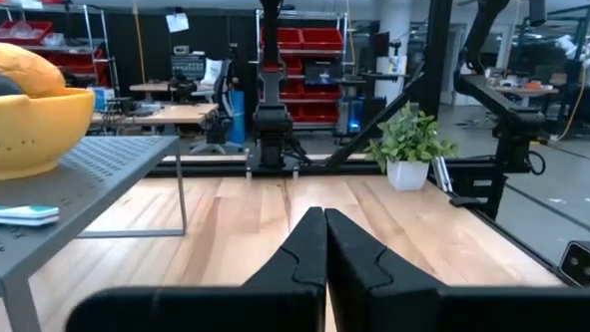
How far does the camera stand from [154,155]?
1.190 feet

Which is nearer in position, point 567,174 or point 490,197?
point 490,197

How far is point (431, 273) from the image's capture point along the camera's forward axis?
409 millimetres

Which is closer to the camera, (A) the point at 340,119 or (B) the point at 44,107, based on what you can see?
(B) the point at 44,107

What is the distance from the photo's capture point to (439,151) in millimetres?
616

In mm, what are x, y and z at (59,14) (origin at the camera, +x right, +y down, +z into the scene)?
(-3133, -2017, 4273)

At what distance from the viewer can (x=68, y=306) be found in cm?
34.5

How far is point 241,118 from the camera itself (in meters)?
4.303

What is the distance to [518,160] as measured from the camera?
2.602 ft

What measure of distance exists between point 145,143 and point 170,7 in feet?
16.142

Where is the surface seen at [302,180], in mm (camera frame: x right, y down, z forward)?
(18, 34, 732)

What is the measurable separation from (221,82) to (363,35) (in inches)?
84.13

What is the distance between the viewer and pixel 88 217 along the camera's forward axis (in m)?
0.227

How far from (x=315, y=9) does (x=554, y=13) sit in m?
3.493

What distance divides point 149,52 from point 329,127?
2807 mm

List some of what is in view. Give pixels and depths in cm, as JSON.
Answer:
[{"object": "teal handle", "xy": [13, 214], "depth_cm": 19.4}]

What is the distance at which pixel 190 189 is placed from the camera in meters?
0.671

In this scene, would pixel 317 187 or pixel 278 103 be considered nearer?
pixel 317 187
